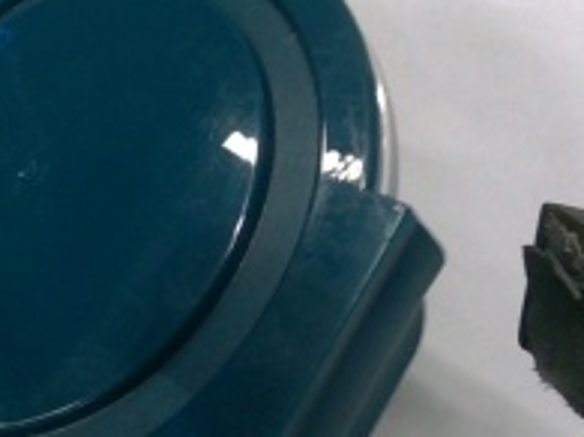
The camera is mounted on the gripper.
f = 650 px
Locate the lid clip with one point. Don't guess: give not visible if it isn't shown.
[339, 348]
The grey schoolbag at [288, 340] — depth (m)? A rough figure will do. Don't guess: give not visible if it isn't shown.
not visible
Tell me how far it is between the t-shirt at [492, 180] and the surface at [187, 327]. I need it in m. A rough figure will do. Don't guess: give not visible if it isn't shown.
not visible
